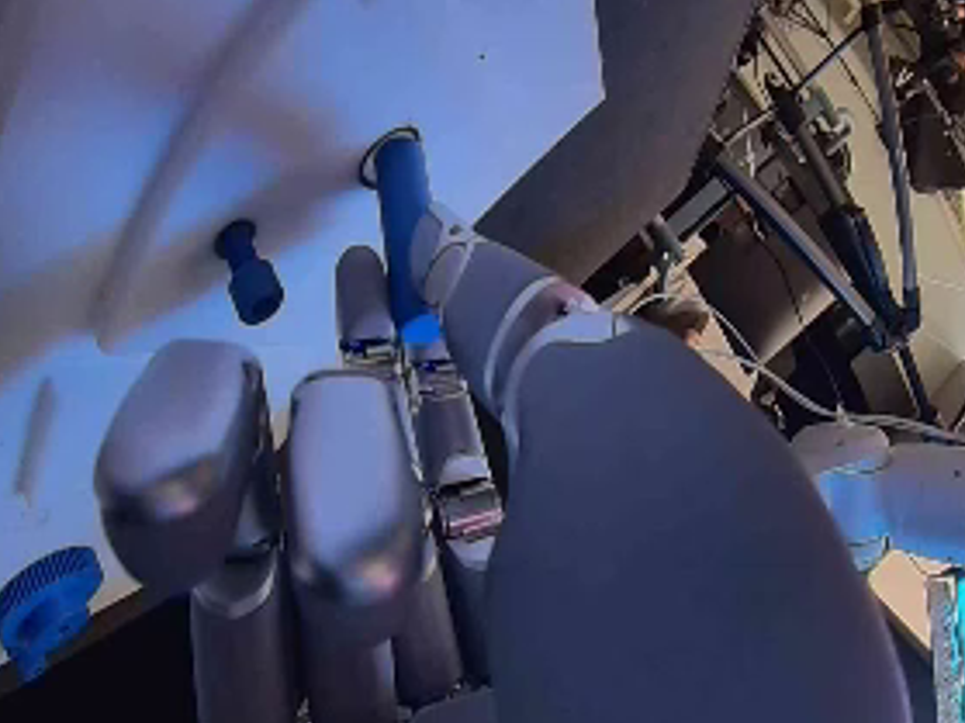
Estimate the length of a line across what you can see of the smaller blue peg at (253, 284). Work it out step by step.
Actual size ≈ 2.4 cm
Opposite edges: (233, 222), (265, 320)
Apparent size = sqrt((265 - 233)^2 + (320 - 222)^2) = 103 px
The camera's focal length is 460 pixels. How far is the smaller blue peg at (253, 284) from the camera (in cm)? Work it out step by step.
Depth = focal length * actual size / apparent size = 460 * 2.4 / 103 = 10.7 cm
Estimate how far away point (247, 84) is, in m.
0.08
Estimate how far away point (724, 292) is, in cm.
140.6
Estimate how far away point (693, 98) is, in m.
0.32
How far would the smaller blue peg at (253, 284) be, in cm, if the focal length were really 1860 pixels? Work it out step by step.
Depth = focal length * actual size / apparent size = 1860 * 2.4 / 103 = 43.3 cm
